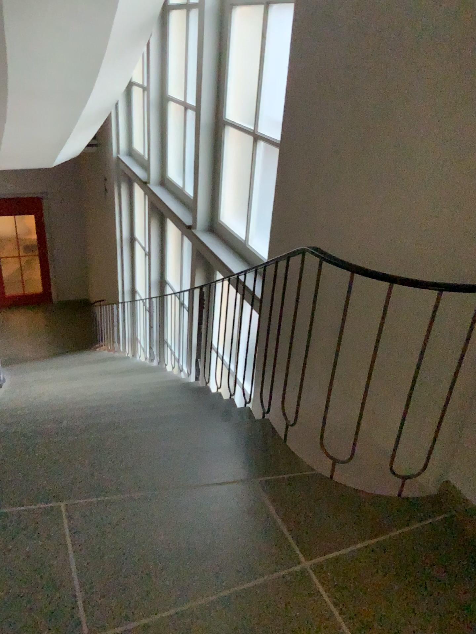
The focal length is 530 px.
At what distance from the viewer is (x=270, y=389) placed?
276cm

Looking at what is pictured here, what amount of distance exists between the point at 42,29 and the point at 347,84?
2.75m

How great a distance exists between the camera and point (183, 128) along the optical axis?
479 centimetres

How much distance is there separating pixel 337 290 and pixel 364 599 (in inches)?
56.8

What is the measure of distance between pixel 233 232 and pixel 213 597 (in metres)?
3.46

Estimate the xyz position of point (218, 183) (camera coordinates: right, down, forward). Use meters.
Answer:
(-0.17, -1.13, 4.72)

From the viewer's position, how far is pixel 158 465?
2.16 m

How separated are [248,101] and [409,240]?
2710 millimetres

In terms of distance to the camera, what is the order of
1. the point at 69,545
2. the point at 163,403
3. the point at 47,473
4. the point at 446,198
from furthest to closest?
the point at 163,403
the point at 47,473
the point at 446,198
the point at 69,545

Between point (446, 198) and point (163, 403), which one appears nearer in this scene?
point (446, 198)

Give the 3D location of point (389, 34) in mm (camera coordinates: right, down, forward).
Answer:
(610, -1104, 2123)

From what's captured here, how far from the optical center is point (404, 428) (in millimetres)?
2232

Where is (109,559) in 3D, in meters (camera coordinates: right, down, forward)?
(-0.42, 0.83, 1.75)

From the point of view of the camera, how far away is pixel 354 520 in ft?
6.48

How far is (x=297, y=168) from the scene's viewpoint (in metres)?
2.94

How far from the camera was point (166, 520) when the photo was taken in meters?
1.91

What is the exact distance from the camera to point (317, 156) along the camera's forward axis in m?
2.73

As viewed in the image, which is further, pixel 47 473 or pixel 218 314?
pixel 218 314

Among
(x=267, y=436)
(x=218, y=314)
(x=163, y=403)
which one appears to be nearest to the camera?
(x=267, y=436)

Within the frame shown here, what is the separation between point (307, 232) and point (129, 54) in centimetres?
279

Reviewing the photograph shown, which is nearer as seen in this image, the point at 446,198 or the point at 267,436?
the point at 446,198

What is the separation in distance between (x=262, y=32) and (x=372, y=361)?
2.78 metres

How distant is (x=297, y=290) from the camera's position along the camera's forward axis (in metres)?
2.35
